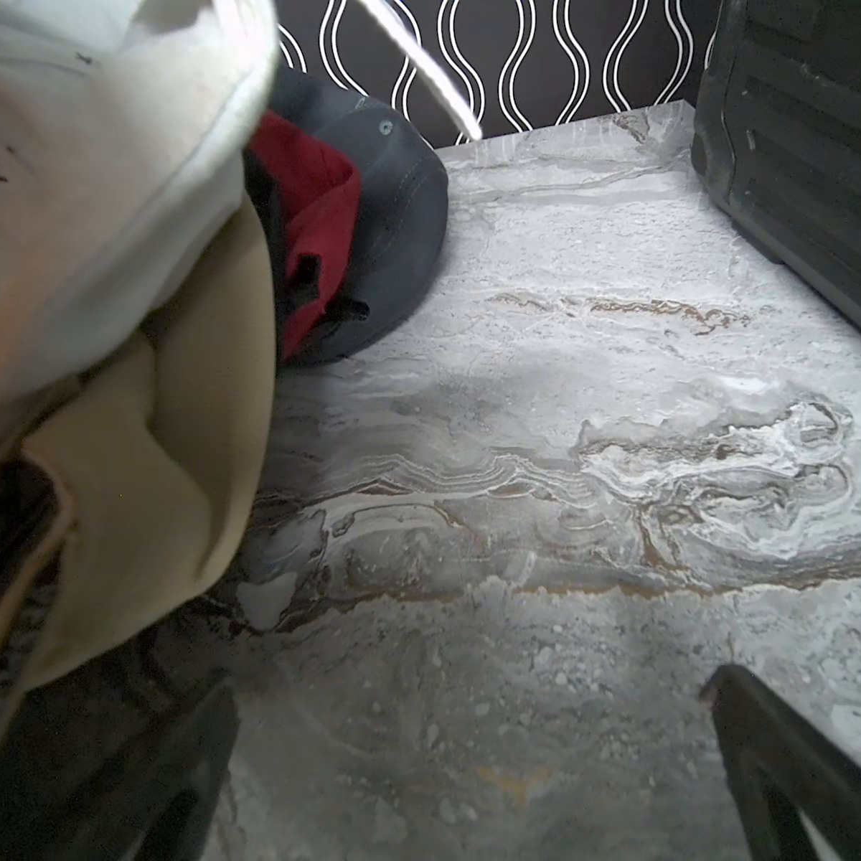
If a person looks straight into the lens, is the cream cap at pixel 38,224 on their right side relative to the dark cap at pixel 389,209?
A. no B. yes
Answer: B
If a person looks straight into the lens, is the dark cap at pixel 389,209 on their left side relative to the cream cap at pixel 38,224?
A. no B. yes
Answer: B
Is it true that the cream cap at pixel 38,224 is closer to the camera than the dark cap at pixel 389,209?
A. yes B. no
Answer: A
